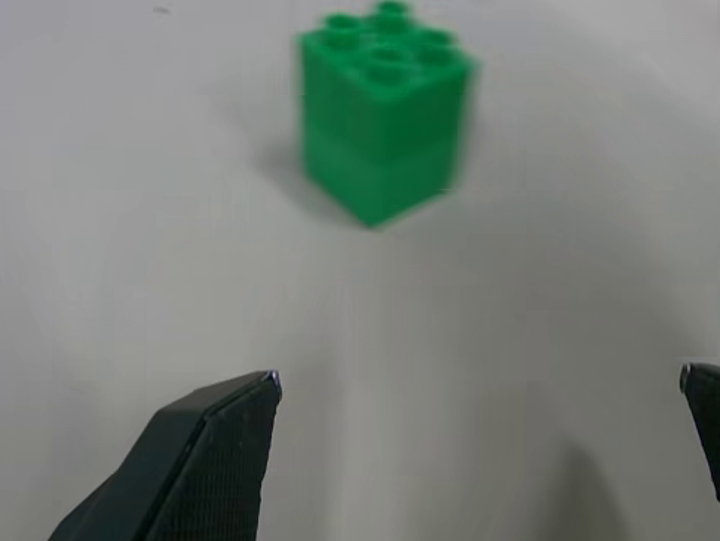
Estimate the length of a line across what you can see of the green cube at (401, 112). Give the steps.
Actual size ≈ 4.5 cm
Endpoints: (301, 116), (466, 110)
Apparent size = √((466 - 301)² + (116 - 110)²) = 165 px
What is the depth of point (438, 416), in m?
0.131
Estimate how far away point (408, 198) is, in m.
0.168
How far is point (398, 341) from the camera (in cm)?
14.4
